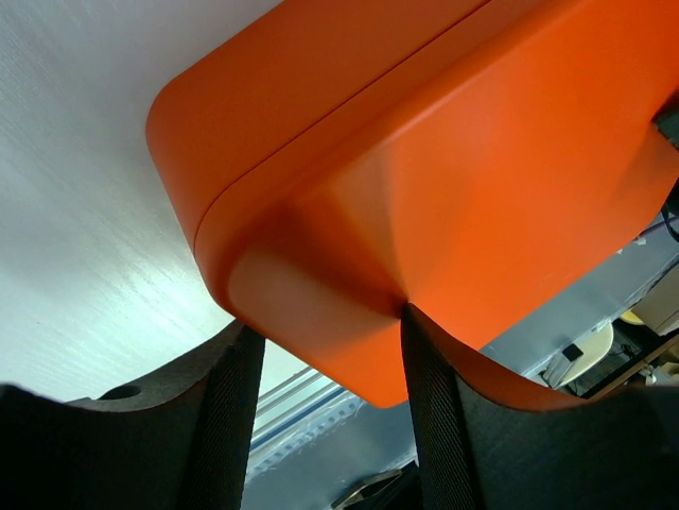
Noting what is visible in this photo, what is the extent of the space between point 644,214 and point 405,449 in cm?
54.7

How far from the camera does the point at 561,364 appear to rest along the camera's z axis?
77.6 cm

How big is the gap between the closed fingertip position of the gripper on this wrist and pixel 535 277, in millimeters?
98

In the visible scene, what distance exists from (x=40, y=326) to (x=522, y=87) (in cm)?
17.6

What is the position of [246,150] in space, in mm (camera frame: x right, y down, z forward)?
(-22, -25, 95)

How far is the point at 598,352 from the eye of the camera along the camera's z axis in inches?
35.02

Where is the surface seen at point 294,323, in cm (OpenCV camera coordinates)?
(-1.3, 1.9, 11.8)

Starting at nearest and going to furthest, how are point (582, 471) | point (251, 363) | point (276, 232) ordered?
point (582, 471) → point (276, 232) → point (251, 363)

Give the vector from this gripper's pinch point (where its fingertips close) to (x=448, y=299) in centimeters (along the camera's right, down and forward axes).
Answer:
(4.3, -0.3, 0.6)

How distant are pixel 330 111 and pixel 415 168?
0.94 inches

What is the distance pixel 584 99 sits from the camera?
0.114m

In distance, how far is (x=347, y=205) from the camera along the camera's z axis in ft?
0.317

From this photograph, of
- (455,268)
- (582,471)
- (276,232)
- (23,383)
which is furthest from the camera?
(23,383)

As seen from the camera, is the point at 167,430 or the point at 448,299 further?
the point at 448,299

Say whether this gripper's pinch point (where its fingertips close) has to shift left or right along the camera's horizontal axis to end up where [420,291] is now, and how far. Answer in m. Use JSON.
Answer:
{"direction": "right", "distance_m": 0.030}

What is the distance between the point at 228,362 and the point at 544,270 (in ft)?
0.492

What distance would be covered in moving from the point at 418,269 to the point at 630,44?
82 millimetres

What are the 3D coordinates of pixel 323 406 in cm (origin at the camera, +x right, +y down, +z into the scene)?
(-1.5, 12.5, 34.9)

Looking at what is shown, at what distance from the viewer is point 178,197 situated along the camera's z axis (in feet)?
0.339

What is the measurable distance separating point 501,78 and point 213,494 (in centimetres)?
10.6

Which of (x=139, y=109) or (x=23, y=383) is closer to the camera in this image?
(x=139, y=109)

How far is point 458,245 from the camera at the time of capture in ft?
0.437

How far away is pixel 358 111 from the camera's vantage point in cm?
9.1

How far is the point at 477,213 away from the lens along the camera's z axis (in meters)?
0.126

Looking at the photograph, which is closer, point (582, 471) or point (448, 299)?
point (582, 471)

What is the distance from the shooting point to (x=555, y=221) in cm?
15.7

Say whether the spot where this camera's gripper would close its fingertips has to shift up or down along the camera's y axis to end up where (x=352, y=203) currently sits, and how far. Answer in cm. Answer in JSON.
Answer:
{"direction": "up", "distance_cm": 3.1}
